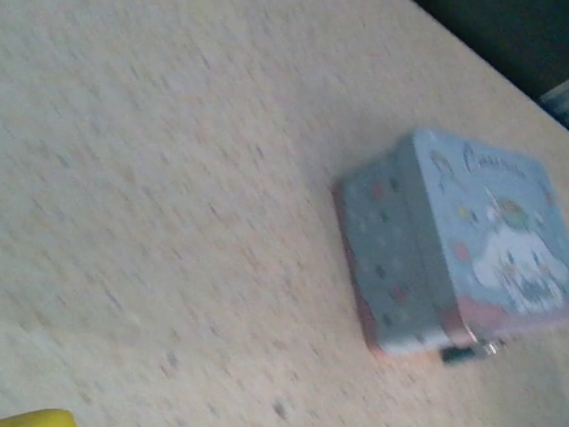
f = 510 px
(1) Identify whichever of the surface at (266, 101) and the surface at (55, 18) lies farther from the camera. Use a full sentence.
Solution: Comparing the surface at (266, 101) with the surface at (55, 18), the object at greater depth is the surface at (266, 101).
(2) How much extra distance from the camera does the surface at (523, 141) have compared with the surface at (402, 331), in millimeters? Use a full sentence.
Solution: Along the optical axis, the surface at (523, 141) is offset behind the surface at (402, 331) by 295 mm.
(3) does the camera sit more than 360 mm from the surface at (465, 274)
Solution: no
